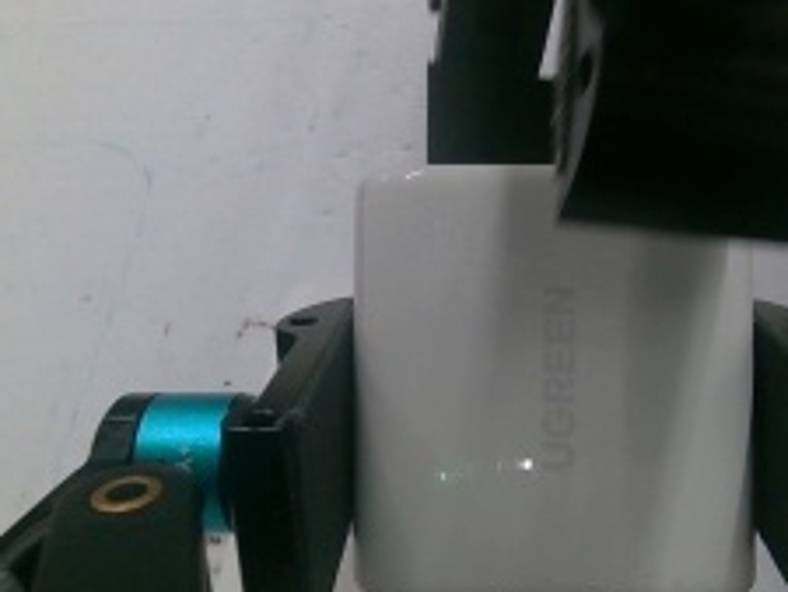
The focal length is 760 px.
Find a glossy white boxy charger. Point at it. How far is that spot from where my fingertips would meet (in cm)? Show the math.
Where the fingertips would meet: at (541, 400), depth ≈ 11.4 cm
Glossy white boxy charger: at (555, 334), depth ≈ 9.3 cm
Ahead = object depth − fingertip depth = 9.3 − 11.4 = -2.1 cm
Right of the fingertips ≈ 0.0 cm
Down from the fingertips ≈ -0.9 cm
Distance = √(ahead² + right² + down²) = √((-2.1)² + 0.0² + (-0.9)²) = 2.3 cm
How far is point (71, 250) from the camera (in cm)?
30.7
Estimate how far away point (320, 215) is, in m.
0.30
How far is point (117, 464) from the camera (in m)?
0.08
